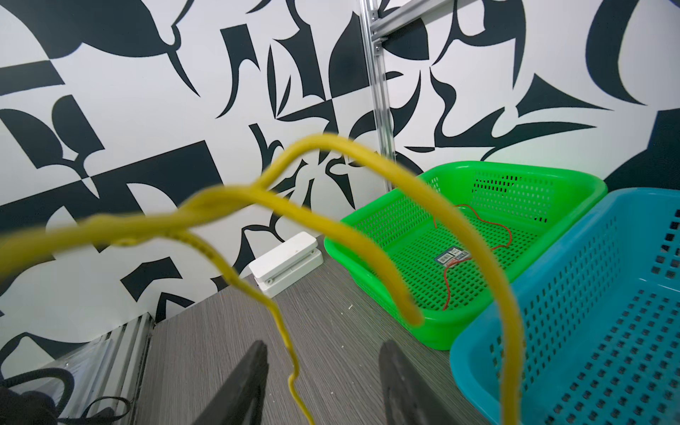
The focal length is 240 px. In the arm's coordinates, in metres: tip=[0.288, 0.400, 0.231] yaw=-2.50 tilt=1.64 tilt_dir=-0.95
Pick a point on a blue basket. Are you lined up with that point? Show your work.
Blue basket: at (598, 294)
Where the gripper would land if lowered straight down: below the image
Offset right in the image ≈ 0.275 m
Offset up in the image ≈ 0.153 m
Image right, in the arm's axes = (cos(yaw), sin(yaw)) = (cos(-2.50), sin(-2.50)) = (-0.801, -0.598)
Image up, in the arm's axes = (-sin(yaw), cos(yaw)) = (0.598, -0.801)
Move = offset right × image right + offset up × image up = 0.275 × (-0.801, -0.598) + 0.153 × (0.598, -0.801) = (-0.129, -0.287) m
New position = tip + move = (0.288, 0.400) + (-0.129, -0.287) = (0.159, 0.113) m
Distance to move = √((-0.129)² + (-0.287)²) = 0.315 m
Lined up (within 0.02 m)? 0.315 ≥ 0.02, so no
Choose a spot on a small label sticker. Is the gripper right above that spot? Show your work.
Small label sticker: at (454, 254)
Where the gripper would land if lowered straight down: below the image
Offset right in the image ≈ 0.178 m
Offset up in the image ≈ 0.292 m
Image right, in the arm's axes = (cos(yaw), sin(yaw)) = (cos(-2.50), sin(-2.50)) = (-0.801, -0.598)
Image up, in the arm's axes = (-sin(yaw), cos(yaw)) = (0.598, -0.801)
Move = offset right × image right + offset up × image up = 0.178 × (-0.801, -0.598) + 0.292 × (0.598, -0.801) = (0.032, -0.340) m
New position = tip + move = (0.288, 0.400) + (0.032, -0.340) = (0.320, 0.060) m
Distance to move = √(0.032² + (-0.340)²) = 0.342 m
Lined up (within 0.02 m)? 0.342 ≥ 0.02, so no
